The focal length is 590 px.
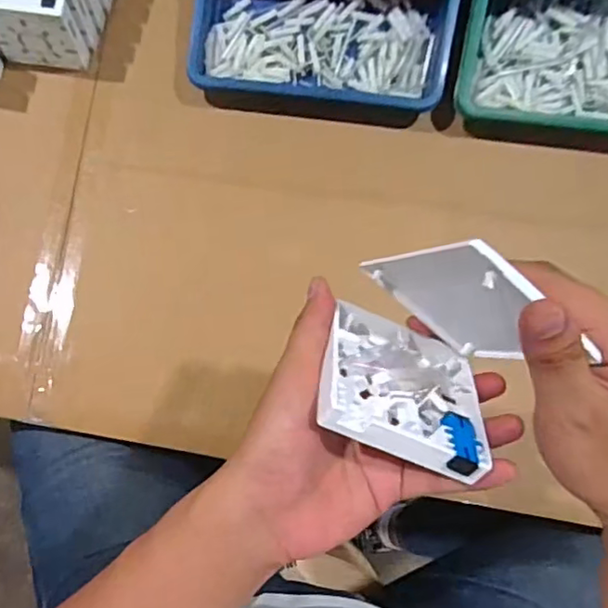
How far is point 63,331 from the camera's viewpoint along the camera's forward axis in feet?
1.820

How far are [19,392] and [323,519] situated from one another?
368mm

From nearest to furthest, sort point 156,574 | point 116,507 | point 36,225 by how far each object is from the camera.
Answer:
1. point 156,574
2. point 116,507
3. point 36,225

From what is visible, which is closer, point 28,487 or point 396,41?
point 28,487

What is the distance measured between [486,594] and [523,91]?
0.455 m

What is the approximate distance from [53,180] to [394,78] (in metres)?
0.348

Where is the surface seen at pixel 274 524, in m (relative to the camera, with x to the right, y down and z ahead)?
(-0.017, 0.112, 0.292)

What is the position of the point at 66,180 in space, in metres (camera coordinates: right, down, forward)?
(-0.247, -0.125, 0.580)

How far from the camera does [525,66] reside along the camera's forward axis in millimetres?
614

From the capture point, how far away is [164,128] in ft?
1.969

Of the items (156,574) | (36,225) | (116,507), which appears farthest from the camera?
(36,225)

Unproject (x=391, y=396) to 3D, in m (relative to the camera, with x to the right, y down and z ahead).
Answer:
(0.042, 0.050, 0.320)

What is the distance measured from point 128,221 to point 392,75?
28.8 centimetres

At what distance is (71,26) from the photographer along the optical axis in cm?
54.6

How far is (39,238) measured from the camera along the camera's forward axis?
1.875 feet

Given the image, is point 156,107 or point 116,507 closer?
point 116,507

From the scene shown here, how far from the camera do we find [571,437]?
0.284m

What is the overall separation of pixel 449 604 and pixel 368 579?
95mm

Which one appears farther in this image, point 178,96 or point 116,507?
point 178,96

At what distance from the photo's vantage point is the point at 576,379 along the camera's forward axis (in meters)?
0.272

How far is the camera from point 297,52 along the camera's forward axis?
1.975ft

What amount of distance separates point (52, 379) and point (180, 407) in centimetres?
13.0

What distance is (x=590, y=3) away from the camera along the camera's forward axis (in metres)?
0.609
